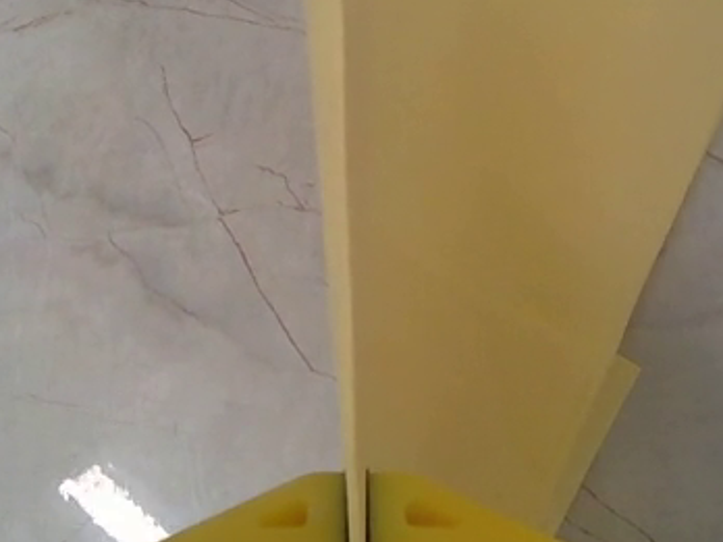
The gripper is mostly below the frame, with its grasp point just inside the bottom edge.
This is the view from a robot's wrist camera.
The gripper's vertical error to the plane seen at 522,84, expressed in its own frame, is 3.6 centimetres up.
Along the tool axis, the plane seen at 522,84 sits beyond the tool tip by 5.0 centimetres.
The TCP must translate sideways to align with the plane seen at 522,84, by 2.4 centimetres to the right.
